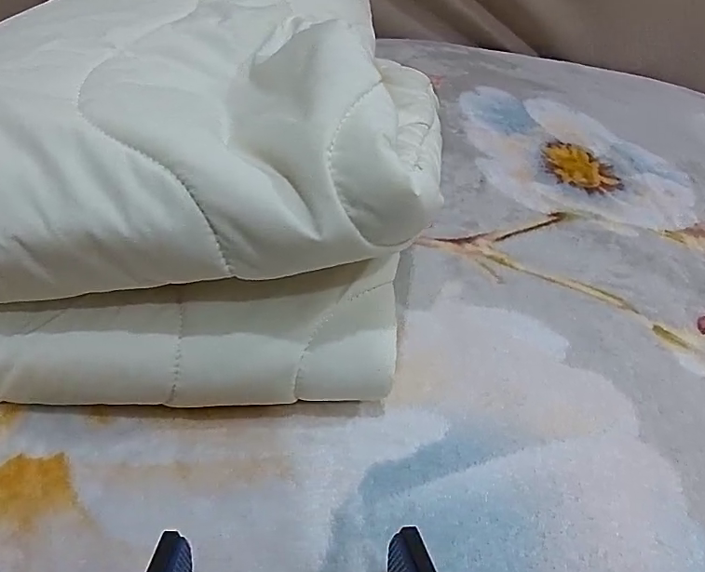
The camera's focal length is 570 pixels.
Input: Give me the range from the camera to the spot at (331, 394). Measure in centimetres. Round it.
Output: 18
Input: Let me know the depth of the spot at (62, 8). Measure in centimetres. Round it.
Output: 22
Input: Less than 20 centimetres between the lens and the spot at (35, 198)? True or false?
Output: true
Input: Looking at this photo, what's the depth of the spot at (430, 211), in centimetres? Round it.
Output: 15
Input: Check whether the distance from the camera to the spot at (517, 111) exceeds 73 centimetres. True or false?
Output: false
